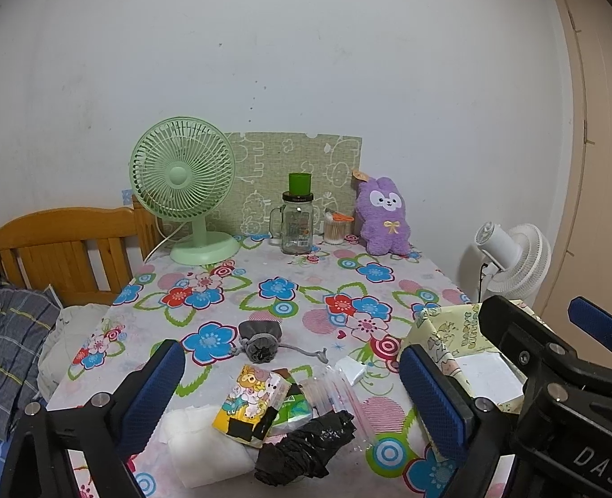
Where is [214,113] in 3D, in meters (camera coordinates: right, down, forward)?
(-0.230, -0.354, 0.626)

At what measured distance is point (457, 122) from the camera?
0.709 m

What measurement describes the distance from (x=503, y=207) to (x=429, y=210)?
361mm

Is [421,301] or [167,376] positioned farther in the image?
[421,301]

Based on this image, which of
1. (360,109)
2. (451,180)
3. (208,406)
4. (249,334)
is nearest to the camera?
(208,406)

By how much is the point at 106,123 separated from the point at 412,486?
0.969 metres

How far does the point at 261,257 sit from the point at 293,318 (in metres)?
0.233

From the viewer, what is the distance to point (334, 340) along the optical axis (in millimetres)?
385

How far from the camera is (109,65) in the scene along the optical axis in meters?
0.497

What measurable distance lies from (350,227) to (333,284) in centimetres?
30.8

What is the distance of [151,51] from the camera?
515 millimetres

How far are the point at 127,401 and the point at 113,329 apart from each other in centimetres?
40.0

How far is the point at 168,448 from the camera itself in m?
0.202

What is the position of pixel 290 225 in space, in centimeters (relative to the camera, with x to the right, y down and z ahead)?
(-3.5, -5.4, 62.9)

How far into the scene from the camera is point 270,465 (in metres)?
0.176

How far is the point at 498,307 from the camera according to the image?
93 millimetres

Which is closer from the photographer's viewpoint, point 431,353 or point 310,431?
point 310,431

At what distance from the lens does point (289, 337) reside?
0.387 m

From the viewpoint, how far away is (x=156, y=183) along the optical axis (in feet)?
1.514

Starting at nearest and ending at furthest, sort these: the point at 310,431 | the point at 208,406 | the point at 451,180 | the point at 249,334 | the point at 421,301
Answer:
1. the point at 310,431
2. the point at 208,406
3. the point at 249,334
4. the point at 421,301
5. the point at 451,180

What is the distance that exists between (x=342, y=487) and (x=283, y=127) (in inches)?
28.70

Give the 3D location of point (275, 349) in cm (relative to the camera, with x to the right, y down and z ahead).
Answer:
(-3.8, 12.8, 33.4)
